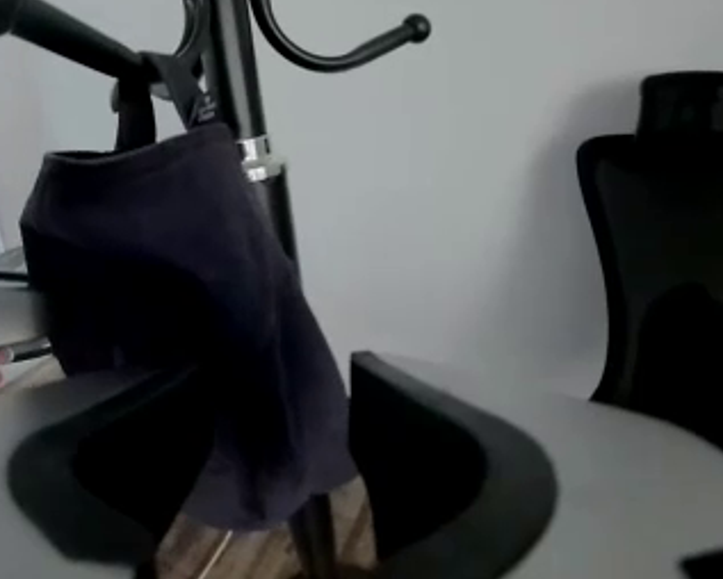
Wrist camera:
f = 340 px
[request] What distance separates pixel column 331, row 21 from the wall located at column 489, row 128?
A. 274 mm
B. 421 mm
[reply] B
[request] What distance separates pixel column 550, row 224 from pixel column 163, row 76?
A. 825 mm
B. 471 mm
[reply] A
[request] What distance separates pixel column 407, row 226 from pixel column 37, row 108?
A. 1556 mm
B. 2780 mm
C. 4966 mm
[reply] A
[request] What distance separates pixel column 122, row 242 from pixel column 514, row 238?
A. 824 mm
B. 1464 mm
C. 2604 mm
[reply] A
